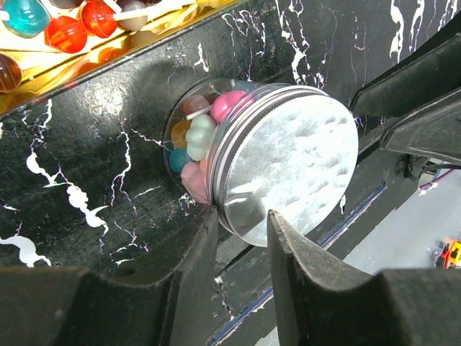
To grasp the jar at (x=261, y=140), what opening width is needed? about 7.8 centimetres
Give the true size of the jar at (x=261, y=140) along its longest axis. about 11.0 centimetres
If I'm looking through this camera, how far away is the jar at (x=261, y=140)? about 13.4 centimetres
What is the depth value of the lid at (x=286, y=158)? about 14.6 centimetres
